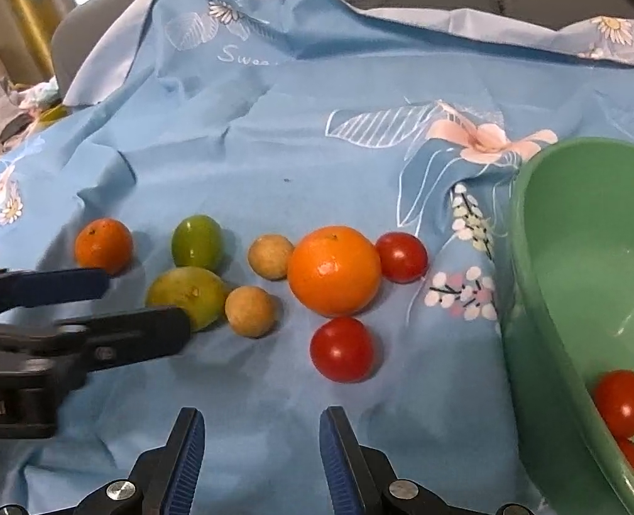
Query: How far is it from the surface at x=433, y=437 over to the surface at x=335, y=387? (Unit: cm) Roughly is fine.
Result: 5 cm
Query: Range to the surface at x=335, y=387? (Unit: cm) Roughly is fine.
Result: 17 cm
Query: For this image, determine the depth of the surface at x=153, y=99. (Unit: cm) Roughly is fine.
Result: 46 cm
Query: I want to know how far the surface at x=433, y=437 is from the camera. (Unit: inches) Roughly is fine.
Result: 5 in
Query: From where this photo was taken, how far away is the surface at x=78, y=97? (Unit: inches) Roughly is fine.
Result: 22 in
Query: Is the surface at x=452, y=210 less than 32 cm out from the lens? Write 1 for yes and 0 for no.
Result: 1
